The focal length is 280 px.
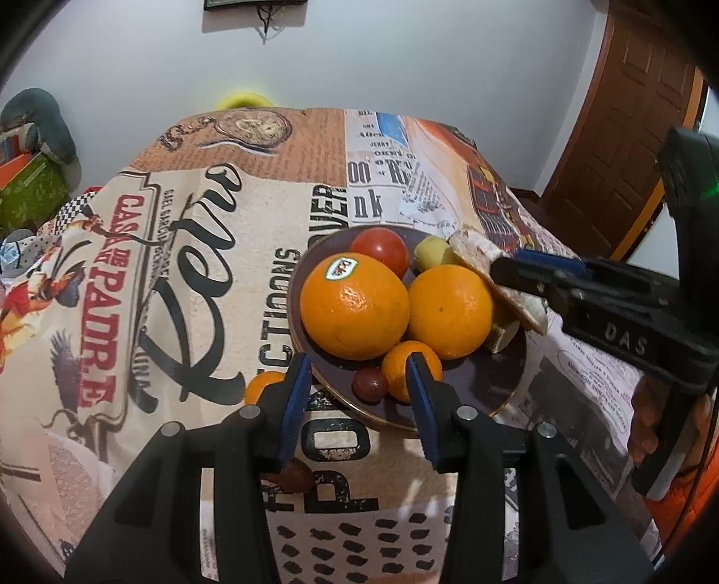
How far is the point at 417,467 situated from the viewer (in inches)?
5.50

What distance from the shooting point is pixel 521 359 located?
0.614 ft

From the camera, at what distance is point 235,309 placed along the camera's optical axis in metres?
0.191

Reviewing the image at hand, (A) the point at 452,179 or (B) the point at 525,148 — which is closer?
(A) the point at 452,179

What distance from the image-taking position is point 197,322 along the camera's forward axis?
177mm

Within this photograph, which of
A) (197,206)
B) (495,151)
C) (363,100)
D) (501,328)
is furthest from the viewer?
(495,151)

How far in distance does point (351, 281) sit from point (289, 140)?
0.334 meters

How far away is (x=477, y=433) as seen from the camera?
6.5 centimetres

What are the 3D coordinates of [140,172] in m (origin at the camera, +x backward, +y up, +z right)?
(-0.259, 0.157, -0.295)

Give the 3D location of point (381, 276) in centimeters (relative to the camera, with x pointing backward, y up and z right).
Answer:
(-16.0, 0.8, 1.2)

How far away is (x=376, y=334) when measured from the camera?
149 millimetres

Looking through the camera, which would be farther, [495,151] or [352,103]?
[495,151]

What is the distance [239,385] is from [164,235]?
0.586 ft

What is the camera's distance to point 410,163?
15.26 inches

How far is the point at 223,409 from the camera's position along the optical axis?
0.474ft

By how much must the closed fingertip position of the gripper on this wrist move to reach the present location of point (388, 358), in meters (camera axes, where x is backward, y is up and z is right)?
(-0.026, -0.005, 0.017)

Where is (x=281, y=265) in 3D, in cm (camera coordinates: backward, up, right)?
(-22.9, 2.0, -6.7)

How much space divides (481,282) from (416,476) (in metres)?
0.130

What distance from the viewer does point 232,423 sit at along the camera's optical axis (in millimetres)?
68

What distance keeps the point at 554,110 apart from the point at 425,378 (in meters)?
2.180

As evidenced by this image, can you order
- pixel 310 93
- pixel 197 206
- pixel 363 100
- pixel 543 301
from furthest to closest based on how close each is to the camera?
pixel 363 100
pixel 310 93
pixel 197 206
pixel 543 301

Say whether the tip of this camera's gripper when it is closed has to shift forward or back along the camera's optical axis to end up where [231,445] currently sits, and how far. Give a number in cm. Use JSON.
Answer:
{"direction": "back", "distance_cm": 7.1}

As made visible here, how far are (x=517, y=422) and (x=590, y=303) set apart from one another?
13.1 centimetres

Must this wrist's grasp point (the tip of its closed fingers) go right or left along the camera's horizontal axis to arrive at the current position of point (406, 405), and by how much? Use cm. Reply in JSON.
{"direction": "right", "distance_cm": 2.9}

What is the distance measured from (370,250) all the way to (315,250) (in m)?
0.049

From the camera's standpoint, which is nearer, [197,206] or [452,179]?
[197,206]

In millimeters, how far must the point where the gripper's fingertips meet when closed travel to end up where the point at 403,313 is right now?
44
